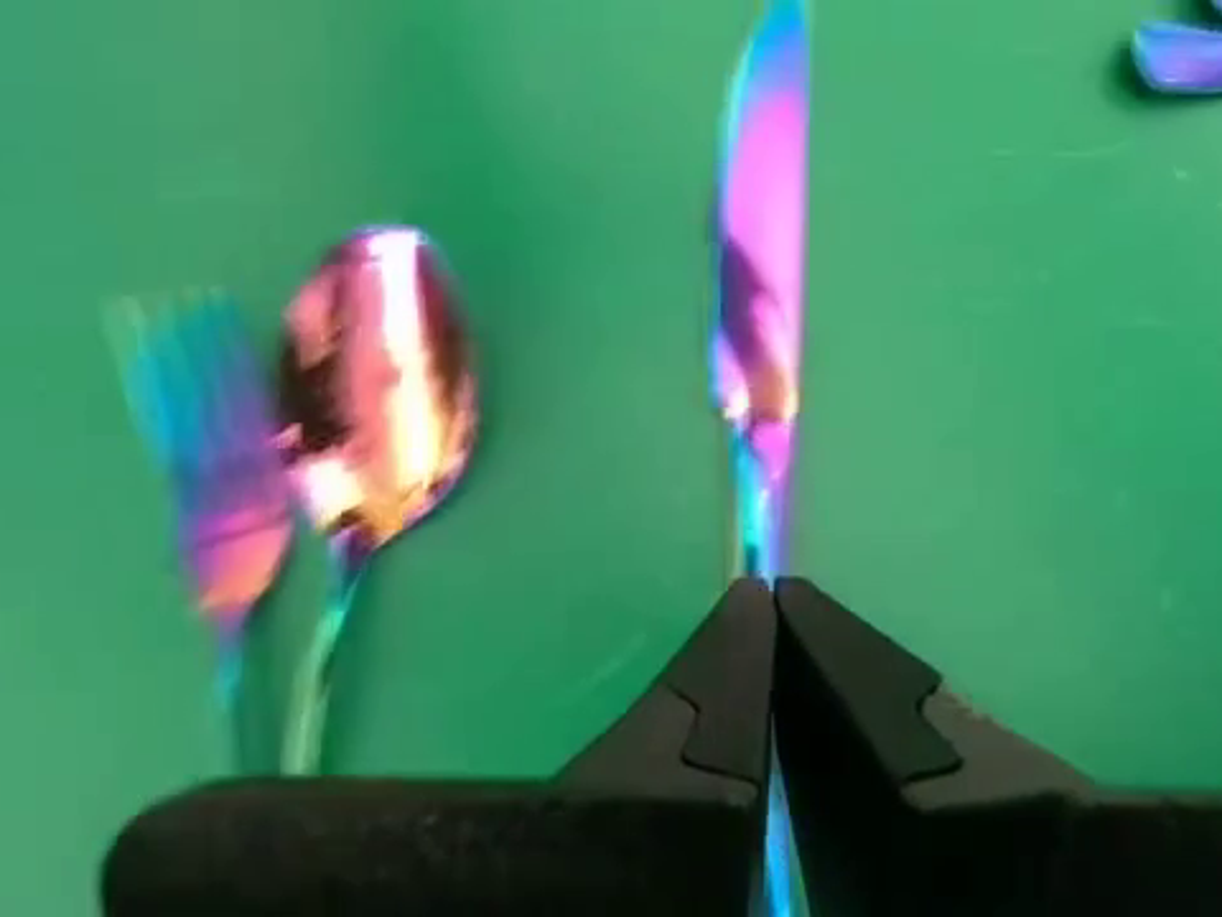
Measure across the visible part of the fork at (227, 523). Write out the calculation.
Physical span ≈ 2.5 cm
Edges: (179, 537), (290, 506)
Span in the image = √((290 − 179)² + (537 − 506)²) = 115 px
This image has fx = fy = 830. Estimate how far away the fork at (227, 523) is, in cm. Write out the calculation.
Distance = focal length × physical span / span in the image = 830 × 2.5 / 115 = 18.0 cm
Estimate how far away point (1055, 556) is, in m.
0.179
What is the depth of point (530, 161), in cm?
18.8
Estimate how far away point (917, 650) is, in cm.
17.4
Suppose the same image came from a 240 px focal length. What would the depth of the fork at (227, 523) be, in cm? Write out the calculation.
Distance = focal length × physical span / span in the image = 240 × 2.5 / 115 = 5.2 cm
